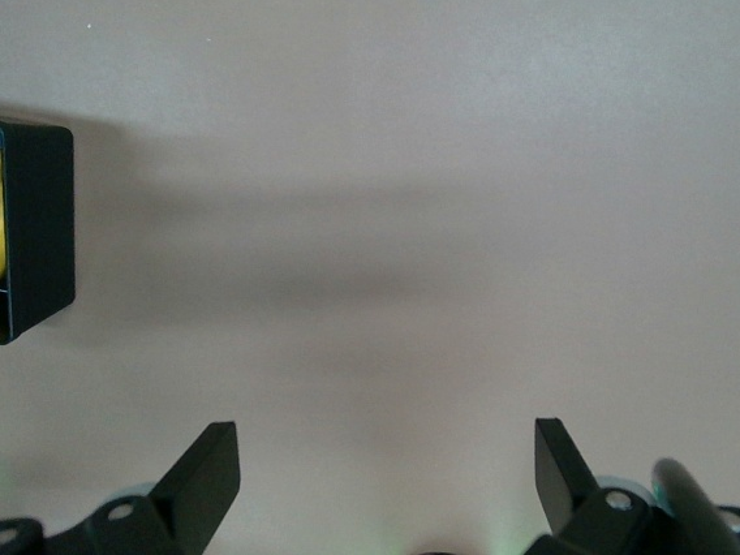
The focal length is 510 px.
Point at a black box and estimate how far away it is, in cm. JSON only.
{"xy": [39, 206], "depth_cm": 54.1}
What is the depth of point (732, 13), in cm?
50.0
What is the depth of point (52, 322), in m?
0.654
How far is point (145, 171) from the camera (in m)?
0.595
